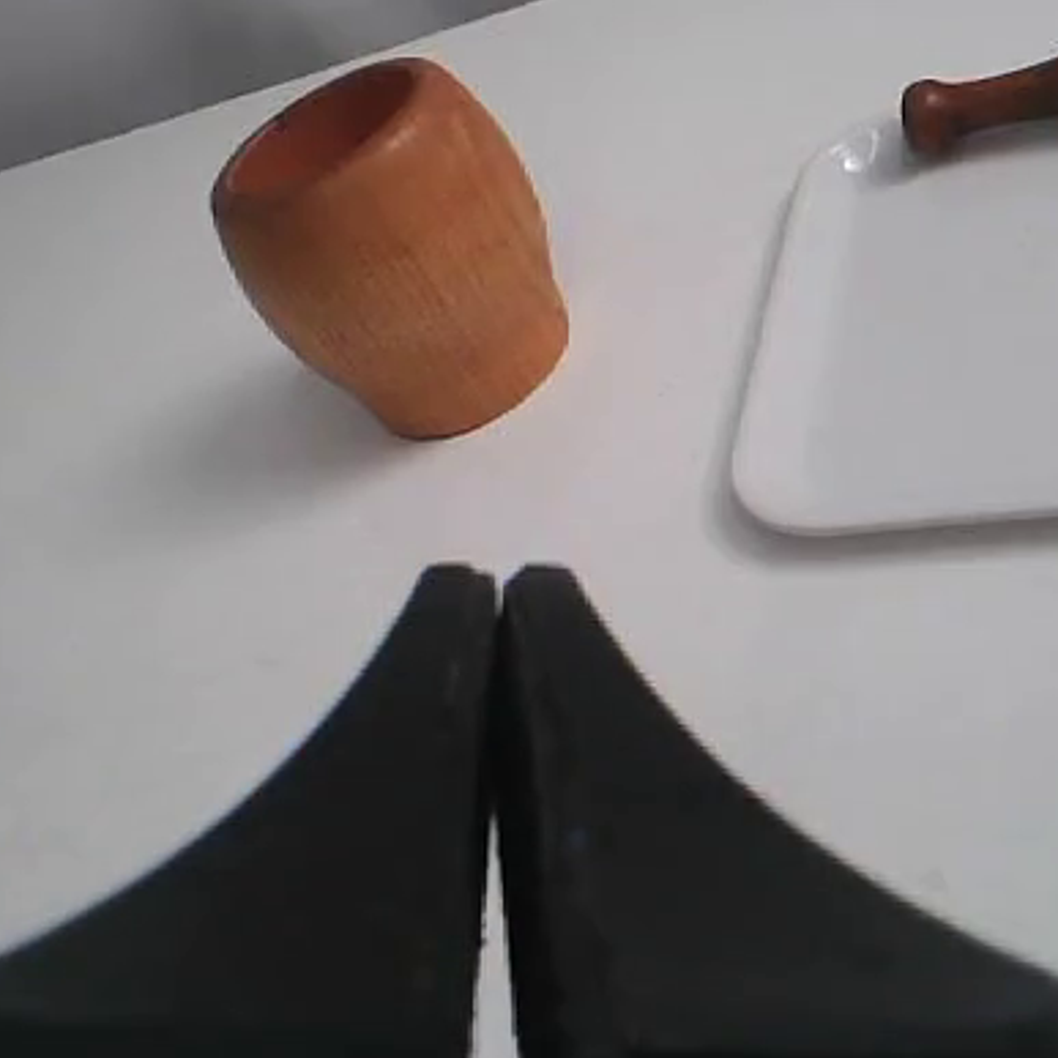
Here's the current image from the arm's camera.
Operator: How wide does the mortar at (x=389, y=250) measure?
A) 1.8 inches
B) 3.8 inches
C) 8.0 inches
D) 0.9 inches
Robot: B
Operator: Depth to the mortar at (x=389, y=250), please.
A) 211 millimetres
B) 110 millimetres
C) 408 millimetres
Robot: C
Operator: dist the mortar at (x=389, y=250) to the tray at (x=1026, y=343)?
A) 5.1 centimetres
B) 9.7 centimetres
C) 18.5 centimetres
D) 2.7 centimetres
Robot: C
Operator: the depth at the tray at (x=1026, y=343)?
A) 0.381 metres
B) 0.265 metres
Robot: A
